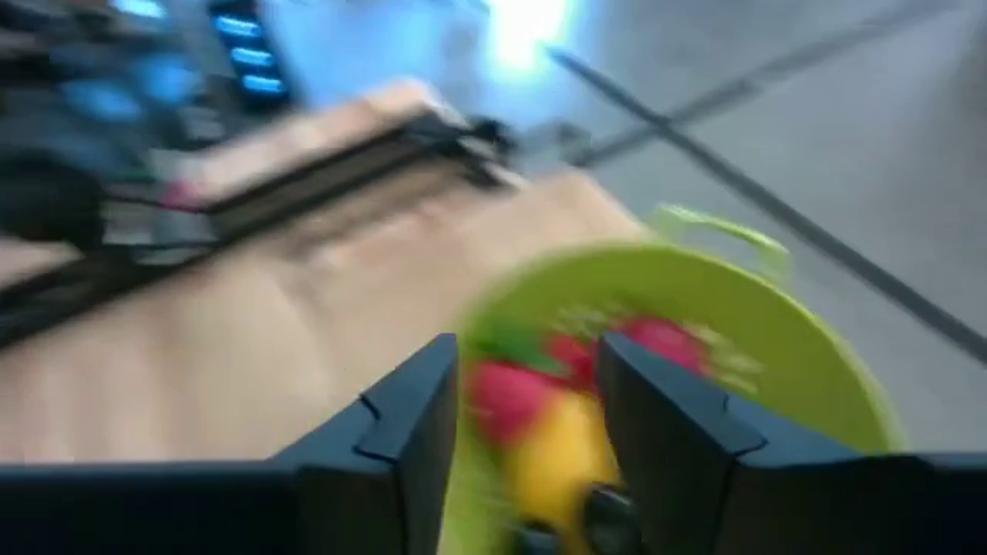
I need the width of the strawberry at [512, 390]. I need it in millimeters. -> My estimate is 27 millimetres.
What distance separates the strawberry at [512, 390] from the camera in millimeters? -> Looks like 185 millimetres.
